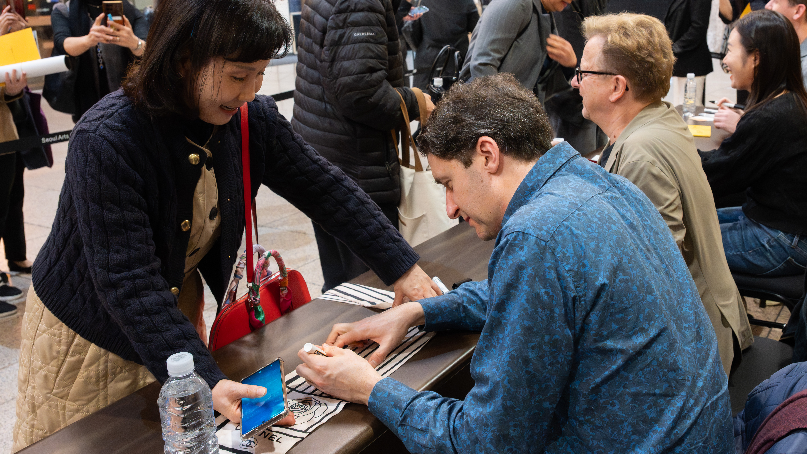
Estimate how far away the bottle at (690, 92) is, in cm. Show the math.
Edges: (689, 72), (689, 116)
True size ≈ 21.1 cm
Apparent size = 116 − 72 = 44 px
Focal length ≈ 740 px
Distance from the camera = focal length × true size / apparent size = 740 × 21.1 / 44 = 354.9 cm
